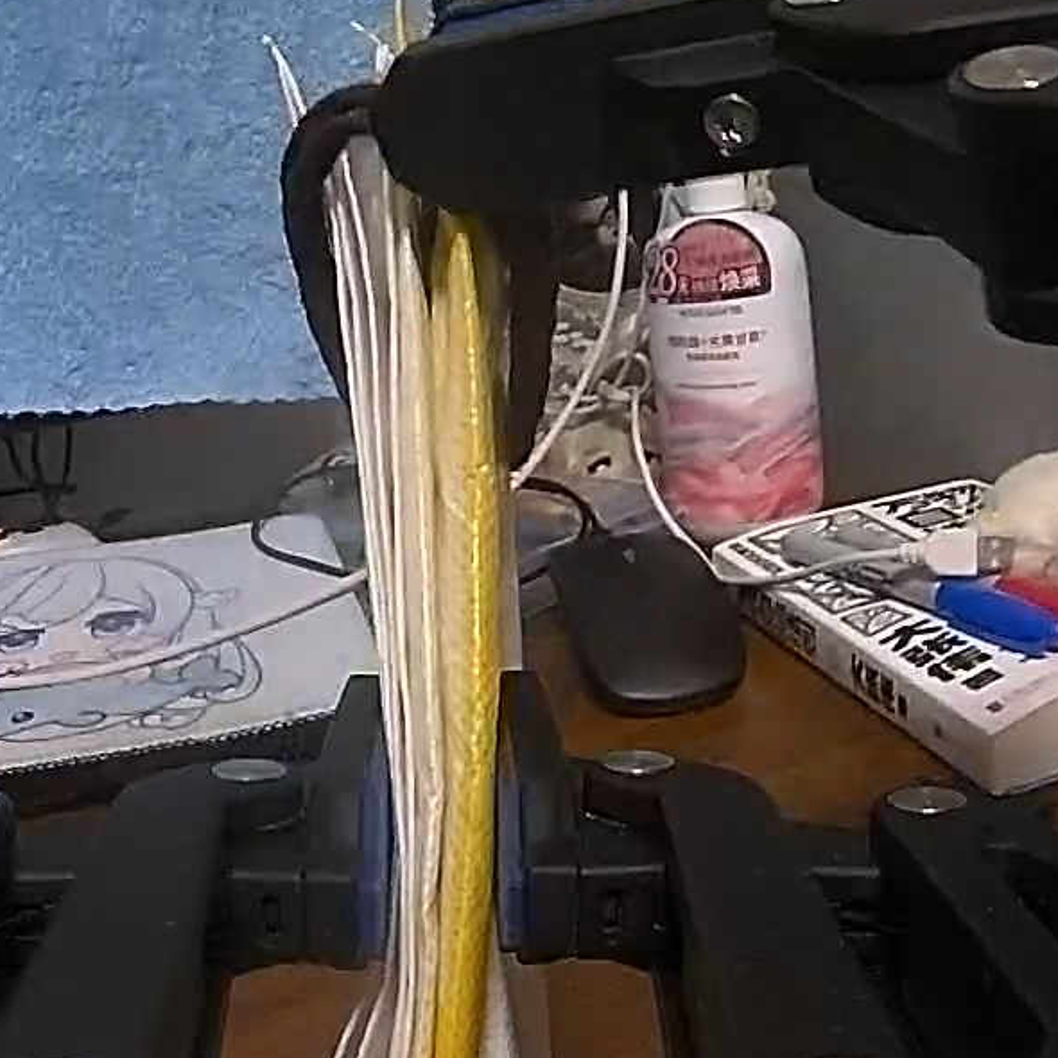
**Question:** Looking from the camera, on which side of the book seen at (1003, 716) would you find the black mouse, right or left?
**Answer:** left

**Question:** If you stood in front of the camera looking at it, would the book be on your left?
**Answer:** yes

